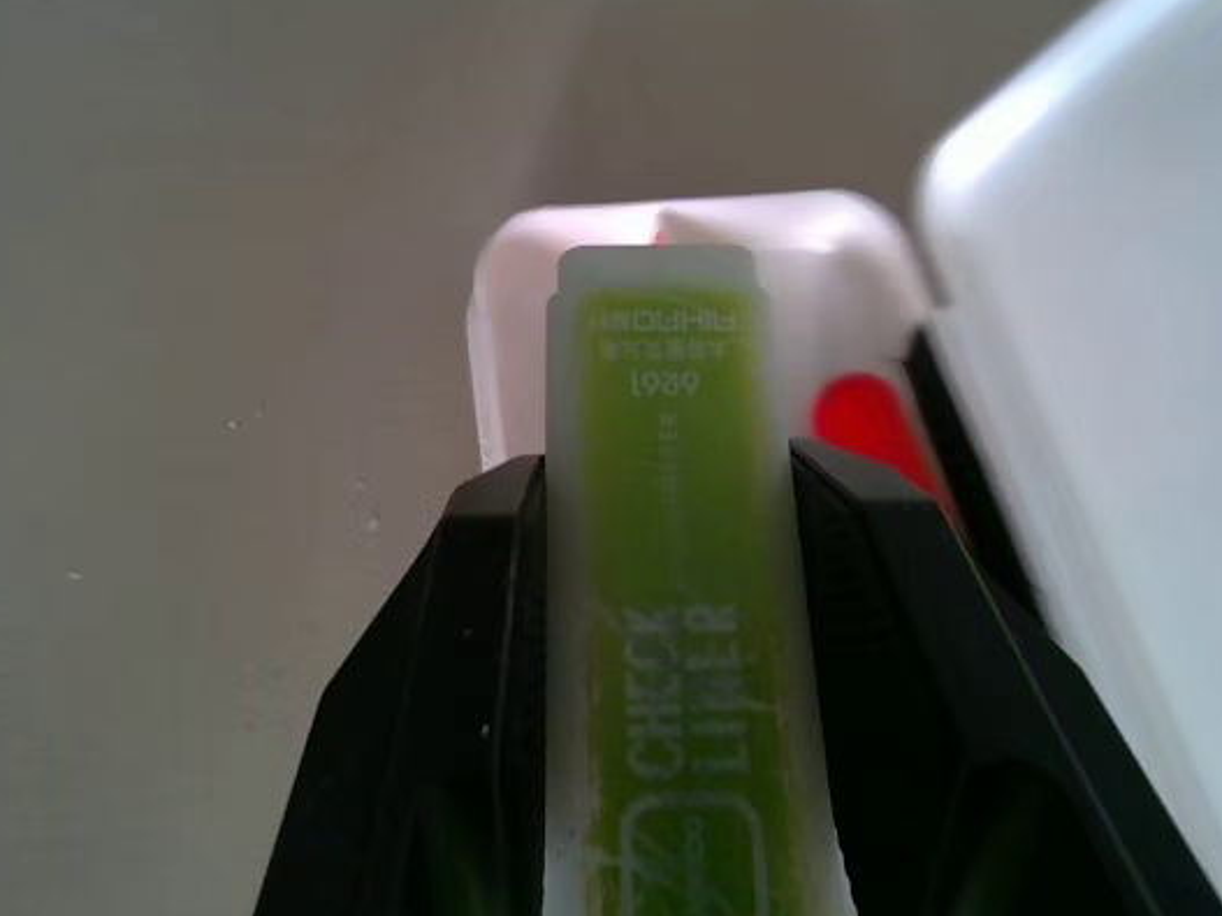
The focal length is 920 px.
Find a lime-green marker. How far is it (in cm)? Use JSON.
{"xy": [687, 810], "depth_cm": 7.2}
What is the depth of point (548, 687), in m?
0.08
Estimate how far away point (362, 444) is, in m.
0.19
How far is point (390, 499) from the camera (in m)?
0.18
